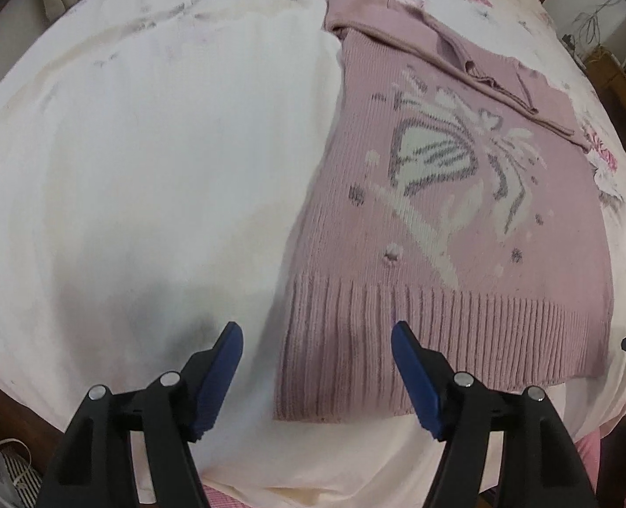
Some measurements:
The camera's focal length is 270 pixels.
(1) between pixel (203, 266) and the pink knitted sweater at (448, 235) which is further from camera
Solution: pink knitted sweater at (448, 235)
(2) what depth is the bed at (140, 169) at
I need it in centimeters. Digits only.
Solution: 14.9
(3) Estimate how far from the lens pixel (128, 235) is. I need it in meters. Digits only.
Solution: 0.138
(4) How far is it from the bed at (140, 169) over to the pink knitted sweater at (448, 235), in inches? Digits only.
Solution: 8.4
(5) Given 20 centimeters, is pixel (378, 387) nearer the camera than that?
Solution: Yes
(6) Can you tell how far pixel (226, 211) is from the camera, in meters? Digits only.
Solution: 0.152
